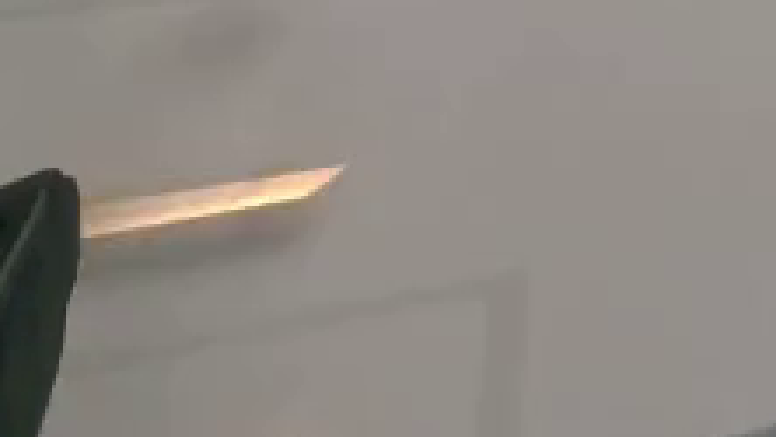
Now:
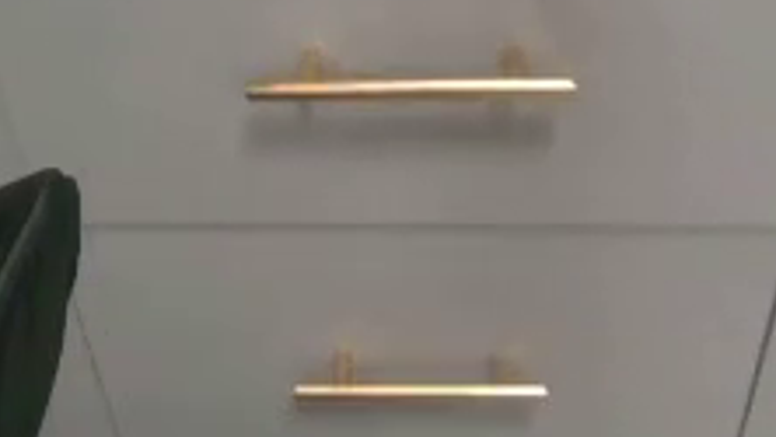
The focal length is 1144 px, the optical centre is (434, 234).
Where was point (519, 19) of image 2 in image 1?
[263, 143]
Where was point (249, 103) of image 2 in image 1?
hidden
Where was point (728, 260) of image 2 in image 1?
[452, 318]
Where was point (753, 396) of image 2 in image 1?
[489, 436]
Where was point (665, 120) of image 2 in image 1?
[388, 208]
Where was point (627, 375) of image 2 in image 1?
out of view
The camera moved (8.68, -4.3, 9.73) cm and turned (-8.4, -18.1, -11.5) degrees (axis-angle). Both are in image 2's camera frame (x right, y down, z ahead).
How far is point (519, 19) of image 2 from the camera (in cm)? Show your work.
Same point in image 1: (263, 143)
Lens distortion: small
Without the rotation = (263, 143) rotated by (8.4, 18.1, 11.5) degrees = (666, -27)
Shift in x = 666 - 519 = 147 px
Pixels from centre = 666 - 434 = 232 px
Depth = (focal length · move right - pixels from centre · move ahead) / shift = (1144 · 8.68 - 232 · 9.73) / 147 = (9929.92 - 2257.36) / 147 = 7672.56 / 147 = 52.2 cm
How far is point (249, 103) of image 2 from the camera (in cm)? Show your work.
Same point in image 1: hidden, so can't triangulate
Depth by eye ≈ 56.3 cm
